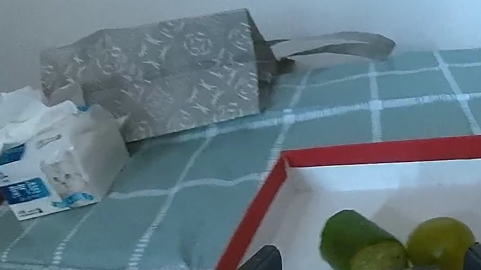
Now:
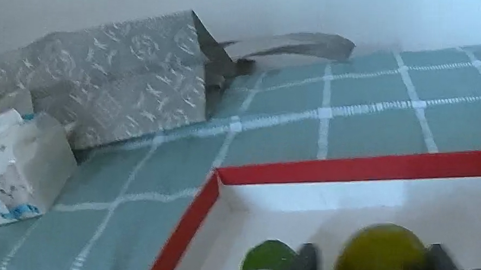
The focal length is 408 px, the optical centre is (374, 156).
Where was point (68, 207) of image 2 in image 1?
[124, 194]
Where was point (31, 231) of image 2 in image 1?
[87, 217]
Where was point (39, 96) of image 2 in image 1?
[90, 90]
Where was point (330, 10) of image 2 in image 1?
[367, 12]
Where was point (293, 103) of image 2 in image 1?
[342, 97]
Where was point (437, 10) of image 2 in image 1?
[470, 11]
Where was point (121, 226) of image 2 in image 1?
[185, 209]
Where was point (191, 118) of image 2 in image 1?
[245, 111]
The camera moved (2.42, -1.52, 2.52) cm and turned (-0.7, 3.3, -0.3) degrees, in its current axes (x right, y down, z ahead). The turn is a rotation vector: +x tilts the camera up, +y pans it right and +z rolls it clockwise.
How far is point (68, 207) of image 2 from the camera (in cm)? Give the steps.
In image 1: (124, 194)
Lens distortion: too large to triangulate
Depth ~ 28.9 cm
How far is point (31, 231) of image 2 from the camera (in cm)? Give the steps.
In image 1: (87, 217)
Lens distortion: too large to triangulate
Depth ~ 26.1 cm
